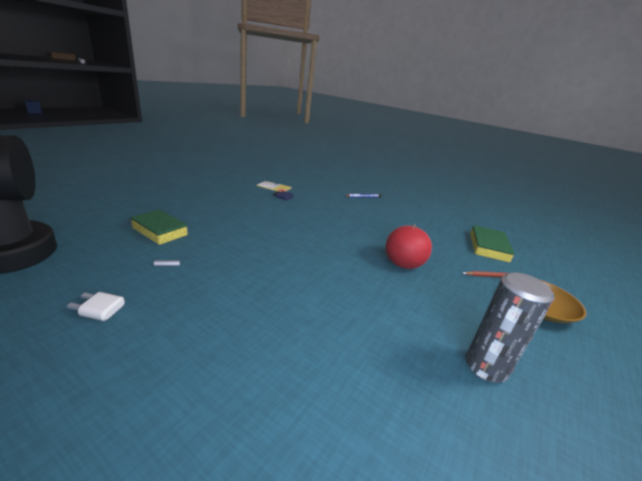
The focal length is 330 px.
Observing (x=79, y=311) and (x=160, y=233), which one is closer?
(x=79, y=311)

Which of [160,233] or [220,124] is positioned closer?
[160,233]

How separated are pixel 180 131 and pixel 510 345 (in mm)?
1416

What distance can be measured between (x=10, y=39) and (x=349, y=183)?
141.1cm

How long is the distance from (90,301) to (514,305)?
0.512 metres

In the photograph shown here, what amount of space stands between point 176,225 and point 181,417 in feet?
1.231

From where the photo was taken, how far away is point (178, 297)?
47.2 centimetres

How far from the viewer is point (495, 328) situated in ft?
1.229

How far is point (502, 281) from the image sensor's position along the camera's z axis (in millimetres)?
366

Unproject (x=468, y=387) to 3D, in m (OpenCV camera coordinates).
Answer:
(0.177, 0.177, 0.393)

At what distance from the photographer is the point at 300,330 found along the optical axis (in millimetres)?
442

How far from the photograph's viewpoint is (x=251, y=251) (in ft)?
1.989

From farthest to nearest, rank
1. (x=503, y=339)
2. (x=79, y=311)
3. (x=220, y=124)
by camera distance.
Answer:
(x=220, y=124) > (x=79, y=311) > (x=503, y=339)

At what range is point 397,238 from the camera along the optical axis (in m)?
0.585

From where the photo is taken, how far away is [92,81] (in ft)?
4.921

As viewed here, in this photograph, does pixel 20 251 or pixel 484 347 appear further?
pixel 20 251

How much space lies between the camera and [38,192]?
2.338 feet

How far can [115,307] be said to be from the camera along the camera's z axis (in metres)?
0.425

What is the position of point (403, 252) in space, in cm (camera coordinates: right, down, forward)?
(14.5, 2.1, 57.6)

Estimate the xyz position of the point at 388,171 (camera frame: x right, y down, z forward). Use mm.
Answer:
(255, -261, 1227)

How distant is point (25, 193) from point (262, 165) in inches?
27.30

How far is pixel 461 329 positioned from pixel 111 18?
1.677m

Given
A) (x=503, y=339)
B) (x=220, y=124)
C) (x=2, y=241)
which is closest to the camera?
(x=503, y=339)
